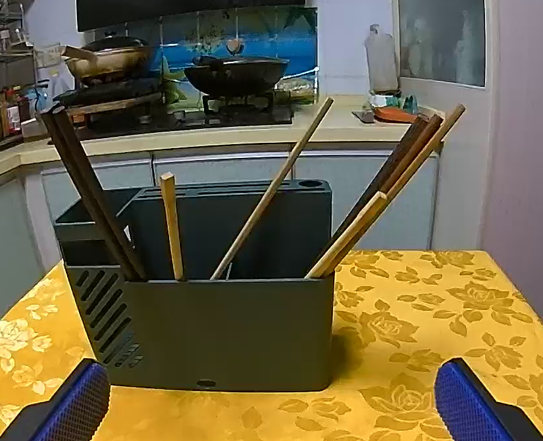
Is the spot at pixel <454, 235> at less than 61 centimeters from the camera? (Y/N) N
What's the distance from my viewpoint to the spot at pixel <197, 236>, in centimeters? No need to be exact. 32 centimeters
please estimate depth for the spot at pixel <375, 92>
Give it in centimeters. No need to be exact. 137 centimeters
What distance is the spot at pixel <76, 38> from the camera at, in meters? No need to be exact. 1.42 meters
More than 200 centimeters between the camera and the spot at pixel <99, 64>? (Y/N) N
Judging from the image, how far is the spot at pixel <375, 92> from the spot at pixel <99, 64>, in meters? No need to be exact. 0.94 meters
